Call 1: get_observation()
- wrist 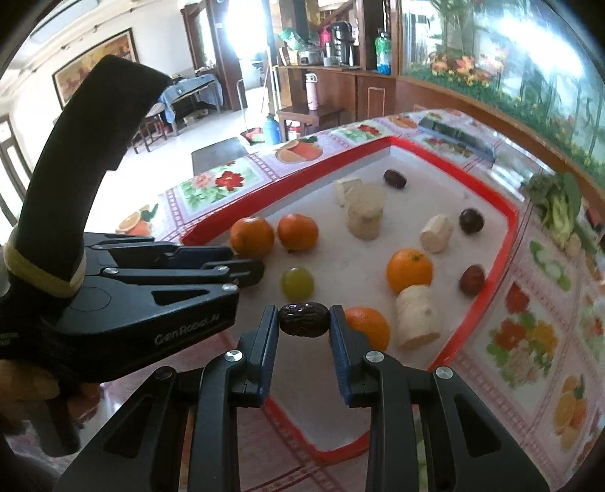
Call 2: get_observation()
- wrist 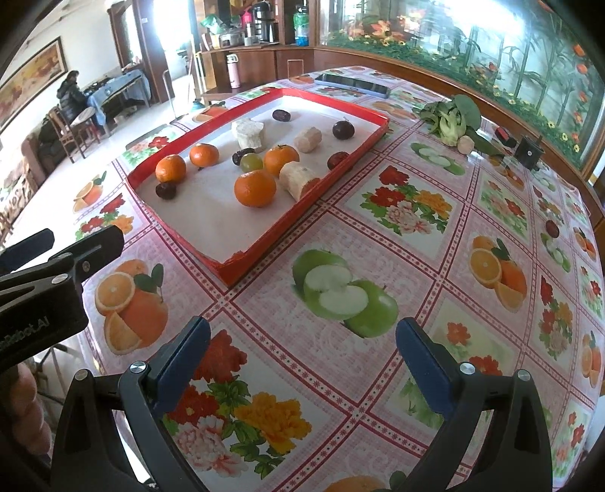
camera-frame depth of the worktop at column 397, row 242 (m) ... 0.189
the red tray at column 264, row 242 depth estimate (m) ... 0.162
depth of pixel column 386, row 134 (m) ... 0.293
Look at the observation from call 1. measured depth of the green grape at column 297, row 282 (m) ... 0.154
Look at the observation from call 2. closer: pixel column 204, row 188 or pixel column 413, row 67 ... pixel column 204, row 188
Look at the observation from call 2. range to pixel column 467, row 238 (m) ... 0.192
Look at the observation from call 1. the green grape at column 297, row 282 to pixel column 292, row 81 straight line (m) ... 2.072
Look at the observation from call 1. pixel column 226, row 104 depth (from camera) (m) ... 3.085
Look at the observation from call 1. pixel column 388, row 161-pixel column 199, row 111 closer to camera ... pixel column 388, row 161
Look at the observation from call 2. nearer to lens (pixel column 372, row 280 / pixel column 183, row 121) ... pixel column 372, row 280
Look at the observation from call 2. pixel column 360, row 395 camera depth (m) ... 0.124
